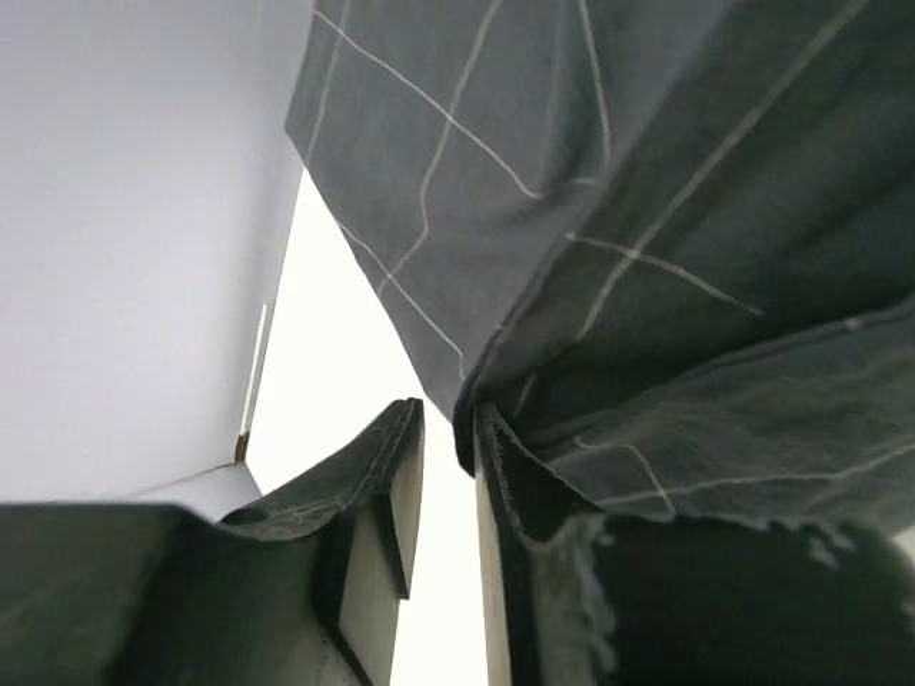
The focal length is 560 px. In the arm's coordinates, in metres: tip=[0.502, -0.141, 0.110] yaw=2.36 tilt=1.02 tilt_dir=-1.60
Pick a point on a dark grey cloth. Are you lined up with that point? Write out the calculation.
Dark grey cloth: at (624, 215)
Going straight down, the gripper lands at: (581, 372)
Error right in the image ≈ 0.026 m
Error up in the image ≈ 0.051 m
Image right, in the arm's axes = (cos(yaw), sin(yaw)) = (cos(2.36), sin(2.36)) = (-0.710, 0.704)
Image up, in the arm's axes = (-sin(yaw), cos(yaw)) = (-0.704, -0.710)
Move = error right × image right + error up × image up = 0.026 × (-0.710, 0.704) + 0.051 × (-0.704, -0.710) = (-0.054, -0.018) m
Goal = tip + move = (0.502, -0.141) + (-0.054, -0.018) = (0.448, -0.159) m
Distance to move = √((-0.054)² + (-0.018)²) = 0.057 m
Lined up (within 0.02 m)? 0.057 ≥ 0.02, so no
